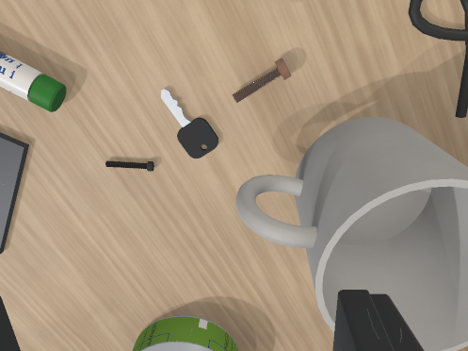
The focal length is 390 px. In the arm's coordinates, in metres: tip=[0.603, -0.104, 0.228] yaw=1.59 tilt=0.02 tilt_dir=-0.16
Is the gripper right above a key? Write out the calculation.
Key: at (191, 129)
Where the gripper would land: (226, 130)
Error right in the image ≈ -0.021 m
Error up in the image ≈ 0.001 m
Image right, in the arm's axes = (cos(yaw), sin(yaw)) = (cos(1.59), sin(1.59)) = (-0.019, 1.000)
Image up, in the arm's axes = (-sin(yaw), cos(yaw)) = (-1.000, -0.019)
Move = error right × image right + error up × image up = -0.021 × (-0.019, 1.000) + 0.001 × (-1.000, -0.019) = (-0.001, -0.021) m
Target = tip + move = (0.603, -0.104) + (-0.001, -0.021) = (0.602, -0.125) m
Length of the move = √((-0.001)² + (-0.021)²) = 0.021 m
Lined up (within 0.02 m)? 0.021 ≥ 0.02, so no
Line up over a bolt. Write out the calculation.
Bolt: at (264, 80)
Where the gripper would land: (226, 130)
Error right in the image ≈ 0.024 m
Error up in the image ≈ 0.030 m
Image right, in the arm's axes = (cos(yaw), sin(yaw)) = (cos(1.59), sin(1.59)) = (-0.019, 1.000)
Image up, in the arm's axes = (-sin(yaw), cos(yaw)) = (-1.000, -0.019)
Move = error right × image right + error up × image up = 0.024 × (-0.019, 1.000) + 0.030 × (-1.000, -0.019) = (-0.030, 0.023) m
Target = tip + move = (0.603, -0.104) + (-0.030, 0.023) = (0.573, -0.081) m
Length of the move = √((-0.030)² + 0.023²) = 0.038 m
Lined up before moving (within 0.02 m)? 0.038 ≥ 0.02, so no
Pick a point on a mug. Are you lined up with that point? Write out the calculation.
Mug: at (408, 239)
Where the gripper would land: (226, 130)
Error right in the image ≈ 0.117 m
Error up in the image ≈ -0.070 m
Image right, in the arm's axes = (cos(yaw), sin(yaw)) = (cos(1.59), sin(1.59)) = (-0.019, 1.000)
Image up, in the arm's axes = (-sin(yaw), cos(yaw)) = (-1.000, -0.019)
Move = error right × image right + error up × image up = 0.117 × (-0.019, 1.000) + (-0.070) × (-1.000, -0.019) = (0.068, 0.118) m
Target = tip + move = (0.603, -0.104) + (0.068, 0.118) = (0.671, 0.014) m
Length of the move = √(0.068² + 0.118²) = 0.136 m
Lined up (within 0.02 m)? 0.136 ≥ 0.02, so no
